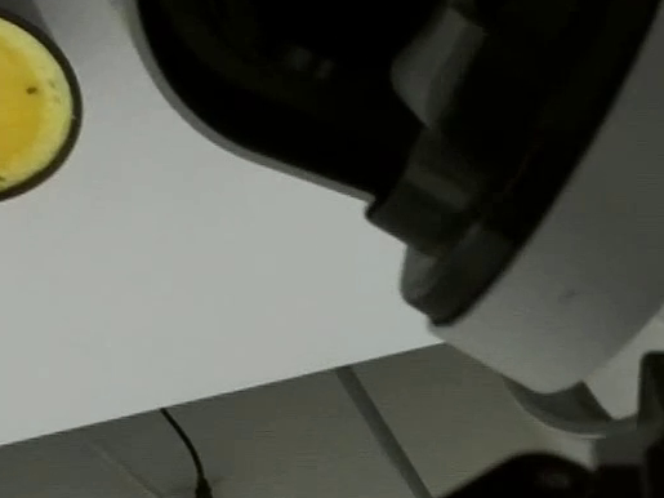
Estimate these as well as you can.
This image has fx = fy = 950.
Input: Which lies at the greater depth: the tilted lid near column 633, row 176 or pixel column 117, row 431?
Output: pixel column 117, row 431
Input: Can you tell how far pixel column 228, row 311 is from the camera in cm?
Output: 66.7 centimetres
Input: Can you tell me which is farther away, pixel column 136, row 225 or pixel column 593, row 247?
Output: pixel column 136, row 225
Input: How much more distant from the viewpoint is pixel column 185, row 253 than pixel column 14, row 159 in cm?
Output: 17.7 centimetres
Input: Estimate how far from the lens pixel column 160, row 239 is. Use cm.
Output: 61.6 centimetres
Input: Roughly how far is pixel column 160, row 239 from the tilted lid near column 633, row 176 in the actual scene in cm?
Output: 46.8 centimetres
